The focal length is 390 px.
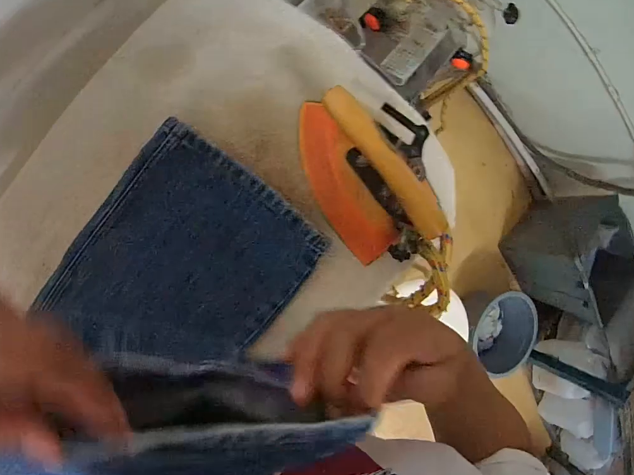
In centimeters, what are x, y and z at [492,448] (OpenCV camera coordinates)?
(17.0, 17.7, 28.4)

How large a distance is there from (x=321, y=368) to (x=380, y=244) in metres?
0.278

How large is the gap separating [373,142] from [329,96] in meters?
0.059

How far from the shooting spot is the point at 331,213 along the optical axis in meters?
0.455

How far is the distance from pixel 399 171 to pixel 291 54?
0.216m

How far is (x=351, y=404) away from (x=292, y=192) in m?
0.308

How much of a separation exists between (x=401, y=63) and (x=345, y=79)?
9.9 centimetres

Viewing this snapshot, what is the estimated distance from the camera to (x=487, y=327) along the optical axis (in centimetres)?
133.7

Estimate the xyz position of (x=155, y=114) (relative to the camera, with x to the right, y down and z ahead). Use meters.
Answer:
(-0.185, -0.151, 0.419)

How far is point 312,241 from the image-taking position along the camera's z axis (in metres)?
0.432

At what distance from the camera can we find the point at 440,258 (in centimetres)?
39.6

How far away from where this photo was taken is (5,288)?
381mm

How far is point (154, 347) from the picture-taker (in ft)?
1.394

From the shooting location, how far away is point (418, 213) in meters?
0.363

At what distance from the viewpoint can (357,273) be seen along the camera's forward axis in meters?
0.465

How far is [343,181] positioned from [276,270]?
129 mm

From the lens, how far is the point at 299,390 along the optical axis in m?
0.194

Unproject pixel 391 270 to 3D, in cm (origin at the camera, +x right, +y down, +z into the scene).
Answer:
(9.4, 3.9, 47.3)
